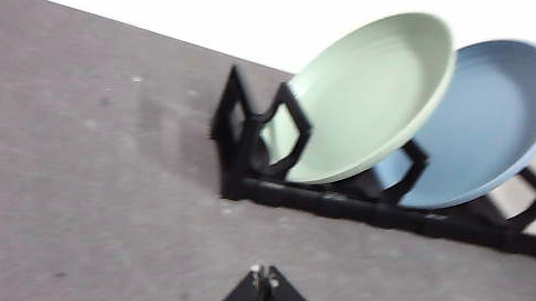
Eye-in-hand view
How far forward of the tool tip is the blue plate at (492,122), along the tool axis? No need to be exact.
Answer:
346 mm
From the wrist camera, does the blue plate show up left or right of the gripper?
Answer:
right
